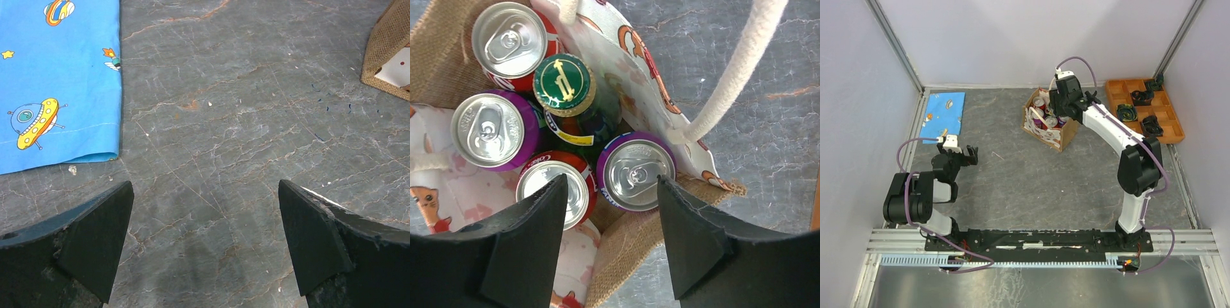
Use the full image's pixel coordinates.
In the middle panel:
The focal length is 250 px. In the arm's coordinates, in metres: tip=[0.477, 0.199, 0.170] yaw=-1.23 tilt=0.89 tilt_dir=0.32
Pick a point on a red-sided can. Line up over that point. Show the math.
Red-sided can: at (578, 194)
Going straight down, the gripper lands at: (610, 177)
Offset right in the picture ≈ -0.024 m
Offset up in the picture ≈ -0.012 m
Picture right, in the arm's axes = (cos(yaw), sin(yaw)) = (cos(-1.23), sin(-1.23)) = (0.334, -0.942)
Picture up, in the arm's axes = (-sin(yaw), cos(yaw)) = (0.942, 0.334)
Move = offset right × picture right + offset up × picture up = -0.024 × (0.334, -0.942) + (-0.012) × (0.942, 0.334) = (-0.019, 0.019) m
Target = tip + move = (0.477, 0.199) + (-0.019, 0.019) = (0.458, 0.218) m
Distance to move = √((-0.019)² + 0.019²) = 0.027 m
Lined up before the move (within 0.02 m)? 0.027 ≥ 0.02, so no
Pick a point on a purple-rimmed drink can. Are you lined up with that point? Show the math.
Purple-rimmed drink can: at (633, 172)
Going straight down, the gripper lands at: (610, 177)
Offset right in the picture ≈ 0.017 m
Offset up in the picture ≈ 0.003 m
Picture right, in the arm's axes = (cos(yaw), sin(yaw)) = (cos(-1.23), sin(-1.23)) = (0.334, -0.942)
Picture up, in the arm's axes = (-sin(yaw), cos(yaw)) = (0.942, 0.334)
Move = offset right × picture right + offset up × picture up = 0.017 × (0.334, -0.942) + 0.003 × (0.942, 0.334) = (0.009, -0.015) m
Target = tip + move = (0.477, 0.199) + (0.009, -0.015) = (0.486, 0.184) m
Distance to move = √(0.009² + (-0.015)²) = 0.017 m
Lined up (within 0.02 m)? 0.017 < 0.02, so yes
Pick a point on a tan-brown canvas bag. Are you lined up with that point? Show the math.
Tan-brown canvas bag: at (621, 270)
Going straight down, the gripper lands at: (610, 177)
Offset right in the picture ≈ 0.006 m
Offset up in the picture ≈ -0.060 m
Picture right, in the arm's axes = (cos(yaw), sin(yaw)) = (cos(-1.23), sin(-1.23)) = (0.334, -0.942)
Picture up, in the arm's axes = (-sin(yaw), cos(yaw)) = (0.942, 0.334)
Move = offset right × picture right + offset up × picture up = 0.006 × (0.334, -0.942) + (-0.060) × (0.942, 0.334) = (-0.055, -0.026) m
Target = tip + move = (0.477, 0.199) + (-0.055, -0.026) = (0.422, 0.173) m
Distance to move = √((-0.055)² + (-0.026)²) = 0.061 m
Lined up (within 0.02 m)? 0.061 ≥ 0.02, so no
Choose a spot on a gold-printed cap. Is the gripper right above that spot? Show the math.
Gold-printed cap: at (563, 83)
Going straight down, the gripper lands at: (610, 177)
Offset right in the picture ≈ -0.021 m
Offset up in the picture ≈ 0.048 m
Picture right, in the arm's axes = (cos(yaw), sin(yaw)) = (cos(-1.23), sin(-1.23)) = (0.334, -0.942)
Picture up, in the arm's axes = (-sin(yaw), cos(yaw)) = (0.942, 0.334)
Move = offset right × picture right + offset up × picture up = -0.021 × (0.334, -0.942) + 0.048 × (0.942, 0.334) = (0.038, 0.036) m
Target = tip + move = (0.477, 0.199) + (0.038, 0.036) = (0.515, 0.235) m
Distance to move = √(0.038² + 0.036²) = 0.052 m
Lined up (within 0.02 m)? 0.052 ≥ 0.02, so no
